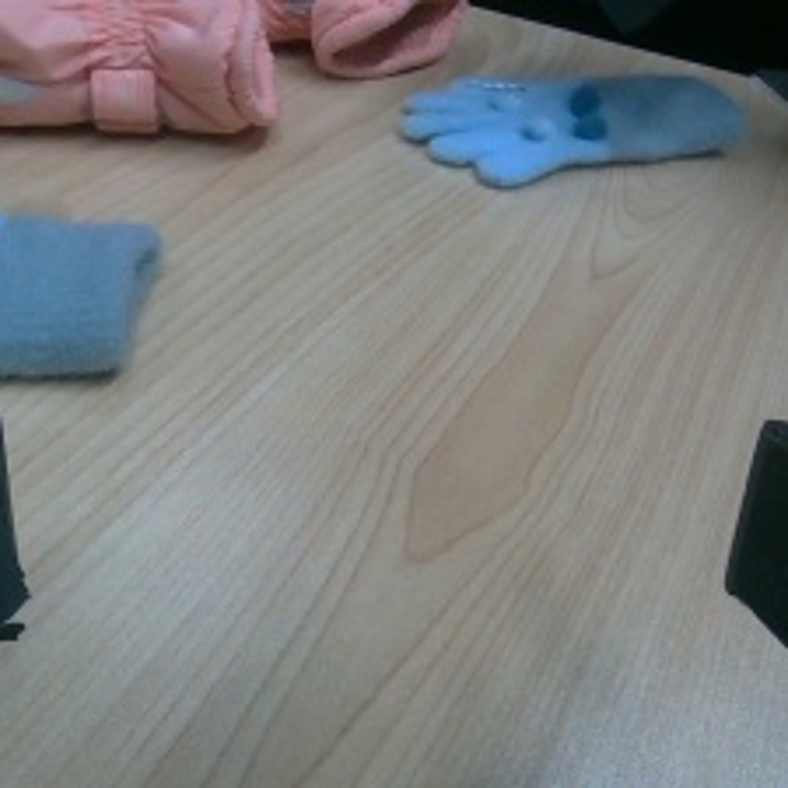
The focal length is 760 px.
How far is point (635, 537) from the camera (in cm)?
16.1
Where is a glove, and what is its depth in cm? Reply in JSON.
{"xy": [509, 127], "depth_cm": 29.3}
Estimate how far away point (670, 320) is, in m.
0.221
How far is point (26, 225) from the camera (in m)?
0.207
